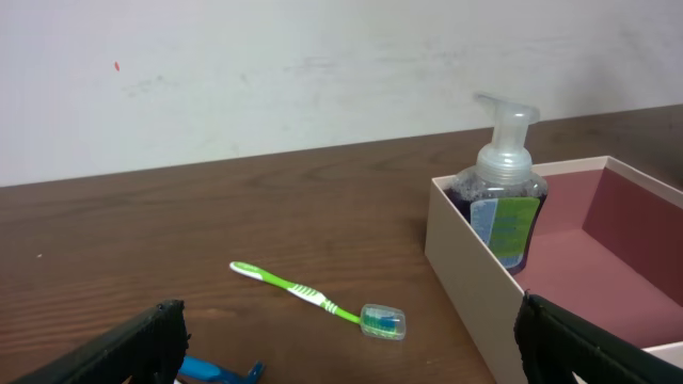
Prompt: Is the toothbrush @ 380,320 leftwards compared to the claw? Answer yes or no.
Response: No

Prompt: With 300 mm more along my pointing direction, would I still be short of the toothbrush @ 380,320? Answer yes or no.
Response: No

